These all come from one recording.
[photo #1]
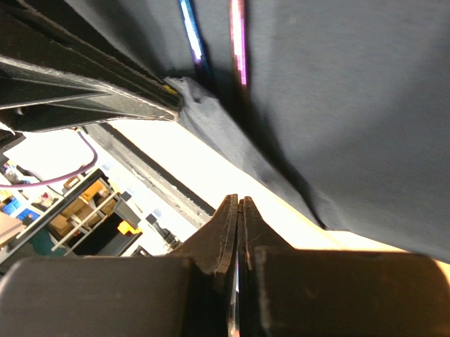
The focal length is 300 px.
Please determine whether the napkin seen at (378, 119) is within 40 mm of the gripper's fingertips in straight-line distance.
No
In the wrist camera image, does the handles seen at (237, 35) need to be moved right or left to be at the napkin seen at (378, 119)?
Right
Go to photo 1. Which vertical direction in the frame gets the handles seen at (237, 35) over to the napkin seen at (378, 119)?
Down
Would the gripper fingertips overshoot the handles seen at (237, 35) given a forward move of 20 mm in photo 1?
Yes
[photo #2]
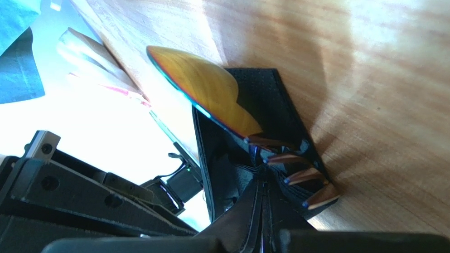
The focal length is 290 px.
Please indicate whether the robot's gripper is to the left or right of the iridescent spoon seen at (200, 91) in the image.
Right
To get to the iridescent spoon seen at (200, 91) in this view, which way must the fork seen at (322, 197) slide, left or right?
Left
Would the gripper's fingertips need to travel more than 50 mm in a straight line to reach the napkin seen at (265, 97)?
Yes
